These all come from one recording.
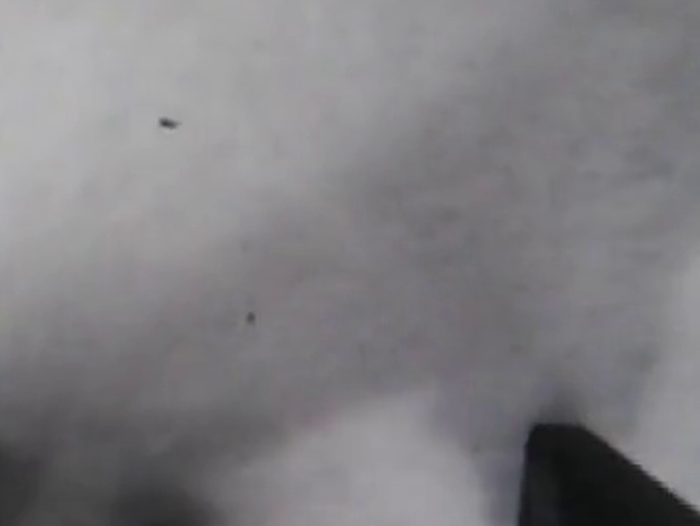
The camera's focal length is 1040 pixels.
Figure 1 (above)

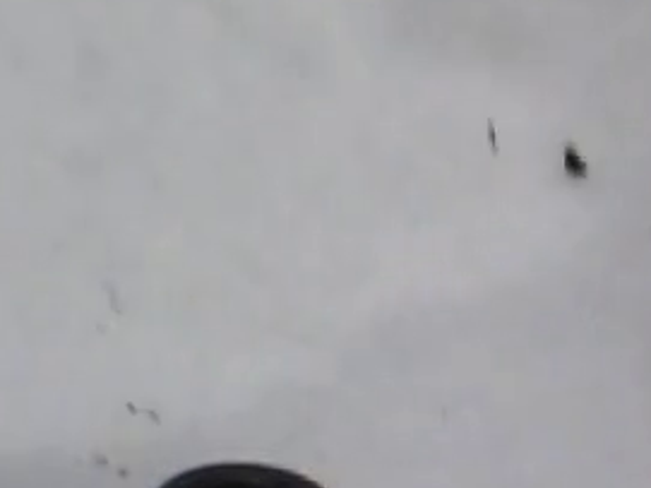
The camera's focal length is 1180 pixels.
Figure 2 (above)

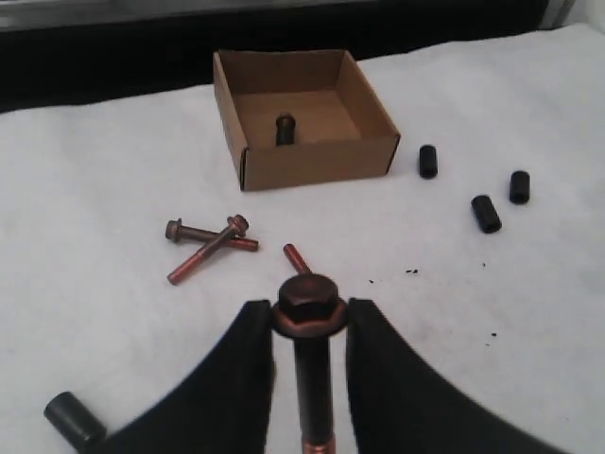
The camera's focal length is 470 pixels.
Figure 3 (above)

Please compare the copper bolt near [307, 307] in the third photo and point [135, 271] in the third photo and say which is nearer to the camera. the copper bolt near [307, 307] in the third photo
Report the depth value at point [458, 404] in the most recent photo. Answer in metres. 0.072 m
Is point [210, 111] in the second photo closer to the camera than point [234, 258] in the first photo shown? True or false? false
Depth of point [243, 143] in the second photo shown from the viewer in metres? 0.174 m
